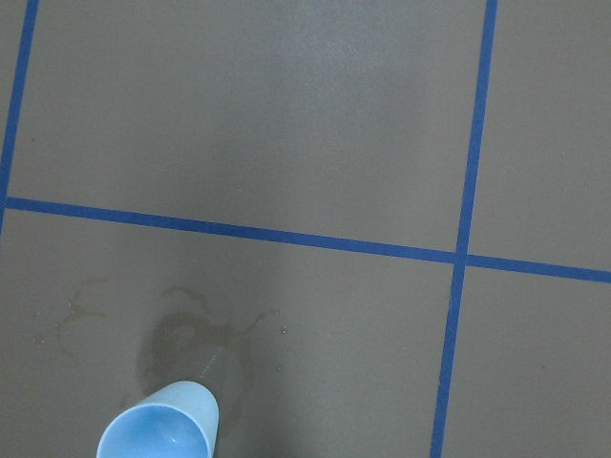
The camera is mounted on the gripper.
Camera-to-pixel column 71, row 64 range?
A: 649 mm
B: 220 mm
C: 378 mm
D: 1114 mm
C
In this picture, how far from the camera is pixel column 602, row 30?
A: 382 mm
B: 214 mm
A
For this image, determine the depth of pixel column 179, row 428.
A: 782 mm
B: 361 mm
B
